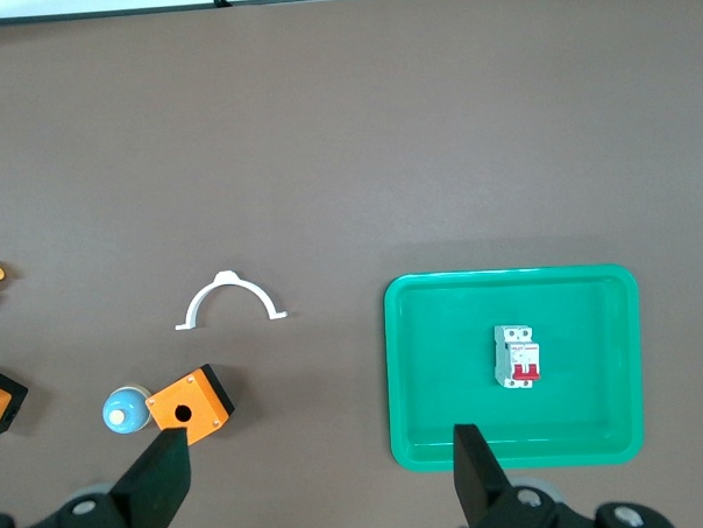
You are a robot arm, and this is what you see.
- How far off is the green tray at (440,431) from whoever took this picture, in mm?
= 620
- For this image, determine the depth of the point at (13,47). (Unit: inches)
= 24.8
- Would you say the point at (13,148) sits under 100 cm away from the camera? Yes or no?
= yes
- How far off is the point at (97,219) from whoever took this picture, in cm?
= 62.9
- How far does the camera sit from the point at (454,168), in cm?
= 61.7
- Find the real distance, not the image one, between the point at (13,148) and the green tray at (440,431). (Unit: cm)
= 72.0
